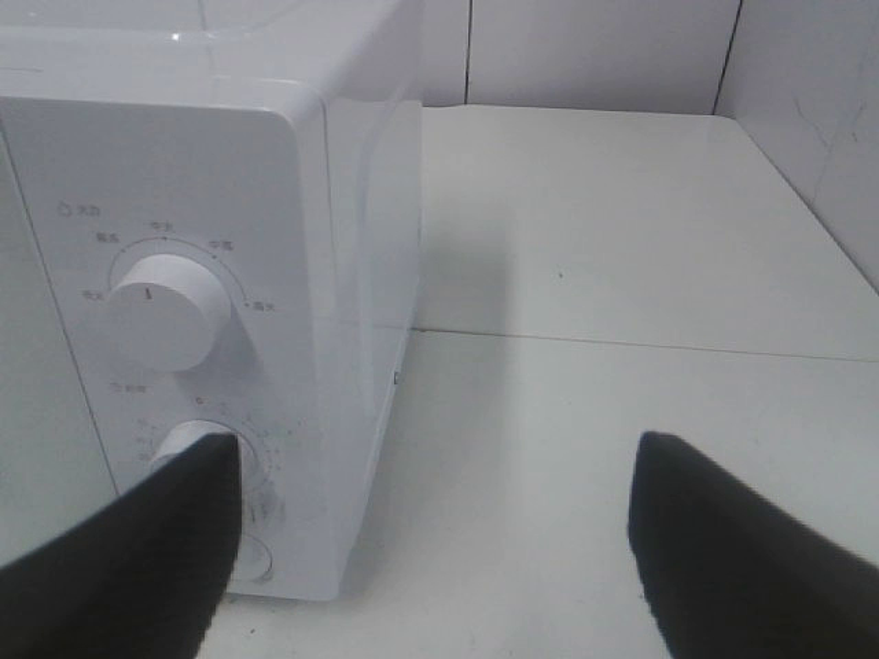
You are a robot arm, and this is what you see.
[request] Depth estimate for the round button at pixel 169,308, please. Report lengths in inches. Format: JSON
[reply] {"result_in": 8.7}
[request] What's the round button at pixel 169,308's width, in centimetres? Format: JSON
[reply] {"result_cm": 3.5}
